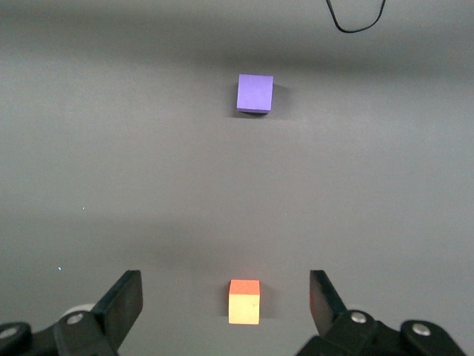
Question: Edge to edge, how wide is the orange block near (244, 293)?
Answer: 0.059 m

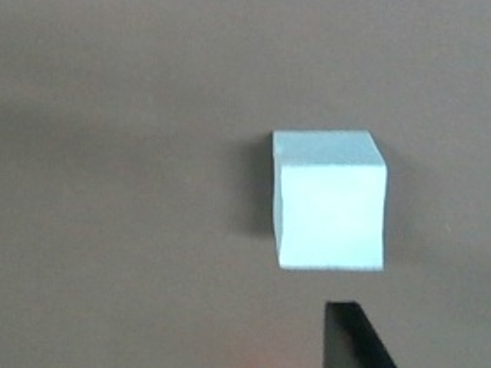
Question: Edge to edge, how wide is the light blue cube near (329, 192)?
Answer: 0.059 m

